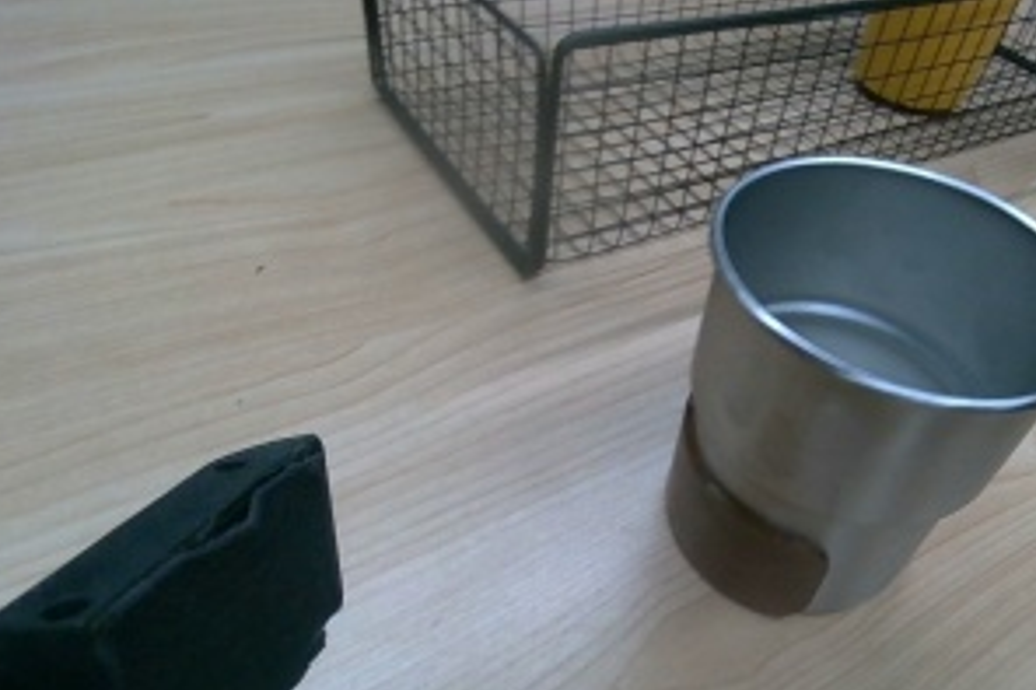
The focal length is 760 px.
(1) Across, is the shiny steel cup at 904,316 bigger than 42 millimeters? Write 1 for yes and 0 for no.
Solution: 1
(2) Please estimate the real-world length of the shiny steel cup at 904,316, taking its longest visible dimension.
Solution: 10.7 centimeters
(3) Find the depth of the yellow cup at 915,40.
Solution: 33.6 centimeters
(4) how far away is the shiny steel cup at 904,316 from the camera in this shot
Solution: 19.7 centimeters
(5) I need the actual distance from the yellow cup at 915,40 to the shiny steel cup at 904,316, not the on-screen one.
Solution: 20.7 centimeters
